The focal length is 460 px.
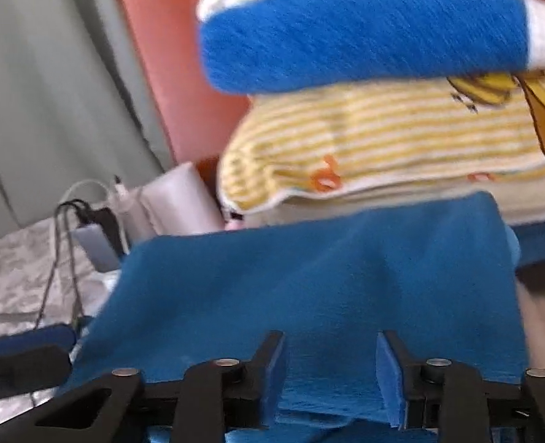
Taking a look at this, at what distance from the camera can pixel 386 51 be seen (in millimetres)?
321

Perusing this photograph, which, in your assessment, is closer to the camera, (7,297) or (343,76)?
(343,76)

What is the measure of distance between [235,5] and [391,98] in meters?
0.15

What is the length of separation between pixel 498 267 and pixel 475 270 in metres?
0.01

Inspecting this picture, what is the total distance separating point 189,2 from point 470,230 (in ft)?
1.63

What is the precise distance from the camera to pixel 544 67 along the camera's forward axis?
29.8 cm

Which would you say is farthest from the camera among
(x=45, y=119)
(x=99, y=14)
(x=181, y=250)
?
(x=45, y=119)

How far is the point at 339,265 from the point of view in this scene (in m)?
0.24

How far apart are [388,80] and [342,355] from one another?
0.24 metres

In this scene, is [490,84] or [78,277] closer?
[490,84]

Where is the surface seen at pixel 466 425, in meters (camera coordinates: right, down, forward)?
(0.031, 0.033, 0.065)

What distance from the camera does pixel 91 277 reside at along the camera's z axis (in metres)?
0.56

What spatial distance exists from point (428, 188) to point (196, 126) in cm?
39.5

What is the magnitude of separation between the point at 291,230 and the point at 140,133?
60.6 centimetres

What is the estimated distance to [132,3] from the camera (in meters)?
0.58

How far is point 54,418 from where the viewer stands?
0.242 feet

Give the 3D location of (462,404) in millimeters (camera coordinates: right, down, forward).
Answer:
(33, 32, 71)

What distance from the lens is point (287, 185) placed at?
0.34m

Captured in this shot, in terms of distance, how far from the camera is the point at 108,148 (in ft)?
2.75

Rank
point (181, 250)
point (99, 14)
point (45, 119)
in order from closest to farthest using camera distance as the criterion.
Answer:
point (181, 250), point (99, 14), point (45, 119)

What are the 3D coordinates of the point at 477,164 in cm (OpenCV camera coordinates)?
(15.3, -4.4, 32.1)

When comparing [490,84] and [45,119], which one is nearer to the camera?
[490,84]

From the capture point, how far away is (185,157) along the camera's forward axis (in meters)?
0.66
